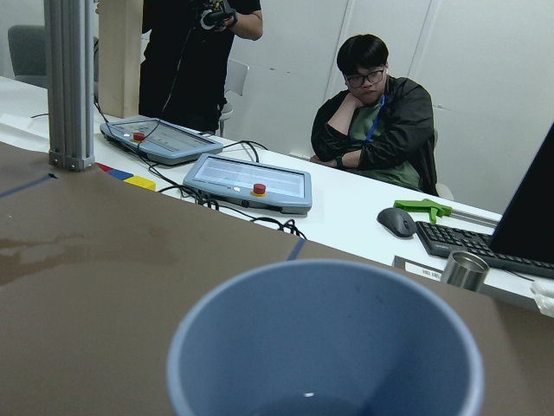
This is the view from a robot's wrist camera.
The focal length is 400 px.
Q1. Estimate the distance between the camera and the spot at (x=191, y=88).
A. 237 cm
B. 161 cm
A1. B. 161 cm

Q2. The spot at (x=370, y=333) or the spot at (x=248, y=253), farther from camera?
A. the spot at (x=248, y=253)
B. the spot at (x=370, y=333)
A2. A. the spot at (x=248, y=253)

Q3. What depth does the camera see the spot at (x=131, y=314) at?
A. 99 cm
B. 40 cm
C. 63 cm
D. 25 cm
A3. B. 40 cm

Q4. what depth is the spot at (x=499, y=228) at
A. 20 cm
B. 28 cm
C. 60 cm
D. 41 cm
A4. C. 60 cm

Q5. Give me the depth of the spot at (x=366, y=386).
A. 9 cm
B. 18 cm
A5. B. 18 cm

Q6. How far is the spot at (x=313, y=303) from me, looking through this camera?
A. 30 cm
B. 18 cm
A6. B. 18 cm

